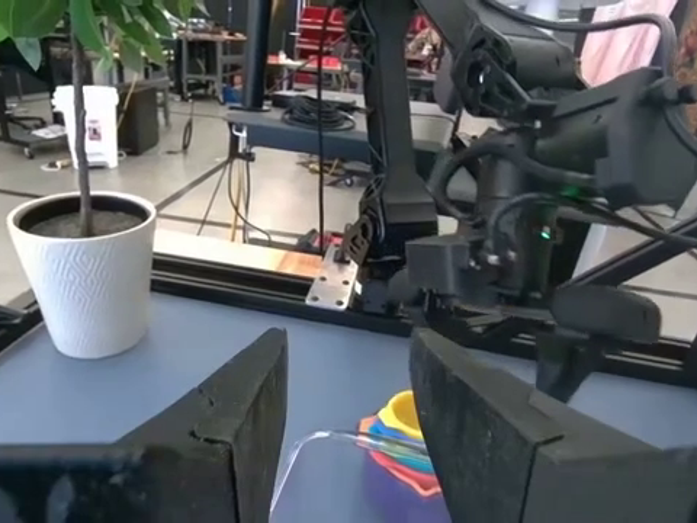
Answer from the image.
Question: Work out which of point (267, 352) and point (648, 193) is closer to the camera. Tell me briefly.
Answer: Point (267, 352), it seems.

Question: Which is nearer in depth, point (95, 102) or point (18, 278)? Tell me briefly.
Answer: Point (18, 278) is in front.

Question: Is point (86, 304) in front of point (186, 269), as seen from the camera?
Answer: yep

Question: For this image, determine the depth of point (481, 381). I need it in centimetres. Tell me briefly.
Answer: It's about 7.9 cm away.

